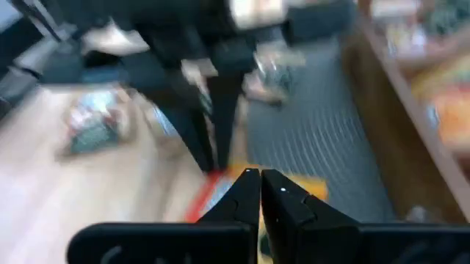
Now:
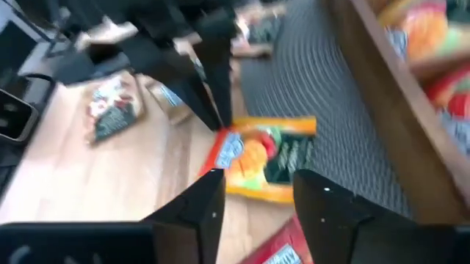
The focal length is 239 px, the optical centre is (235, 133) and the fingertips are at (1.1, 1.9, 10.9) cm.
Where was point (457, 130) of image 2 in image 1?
out of view
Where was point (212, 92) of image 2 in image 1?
[213, 128]
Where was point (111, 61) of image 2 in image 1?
[106, 70]
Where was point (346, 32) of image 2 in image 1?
[370, 98]
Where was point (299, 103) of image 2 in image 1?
[308, 161]
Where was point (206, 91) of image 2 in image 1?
[206, 124]
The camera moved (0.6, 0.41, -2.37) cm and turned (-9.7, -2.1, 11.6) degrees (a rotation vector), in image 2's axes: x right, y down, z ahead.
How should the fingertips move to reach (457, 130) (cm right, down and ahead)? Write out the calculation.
In image 1: out of view, so can't triangulate
Depth by eye ≈ 11.1 cm
Right of the camera ≈ 10.5 cm
Down from the camera ≈ -0.1 cm
From the fingertips = (right, down, depth) − fingertips = (10.5, -0.1, 11.1) − (1.1, 1.9, 10.9) = (9.4, -2.0, 0.2) cm
Between the fingers? no
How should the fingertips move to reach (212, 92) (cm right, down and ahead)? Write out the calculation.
In image 1: (213, 128)
Lens distortion: small
Corrected for the turn = (213, 128) rotated by (9.7, 2.1, -11.6) degrees = (217, 91)
Shift in x = 217 − 212 = 5 px, too small to triangulate
Depth by eye ≈ 19.0 cm
Right of the camera = (x − centre x) × depth / focal length = (212 − 235) × 19.0 / 239 = -1.8 cm
Down from the camera = (y − centre y) × depth / focal length = (92 − 133) × 19.0 / 239 = -3.3 cm
From the fingertips = (right, down, depth) − fingertips = (-1.8, -3.3, 19.0) − (1.1, 1.9, 10.9) = (-2.9, -5.2, 8.1) cm
Between the fingers? no
